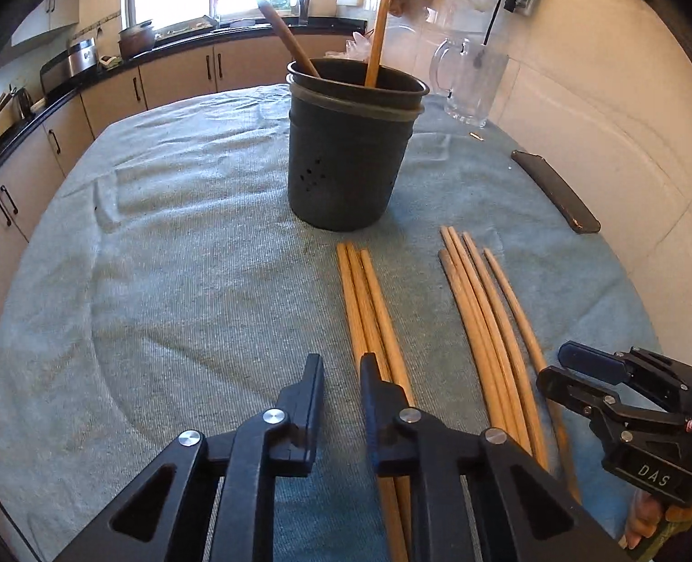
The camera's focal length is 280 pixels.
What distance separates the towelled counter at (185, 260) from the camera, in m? 0.158
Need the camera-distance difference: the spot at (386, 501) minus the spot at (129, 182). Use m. -0.104
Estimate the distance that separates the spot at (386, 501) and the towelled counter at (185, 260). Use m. 0.177
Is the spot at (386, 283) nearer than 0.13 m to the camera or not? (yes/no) no
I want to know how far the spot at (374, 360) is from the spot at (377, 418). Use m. 0.042
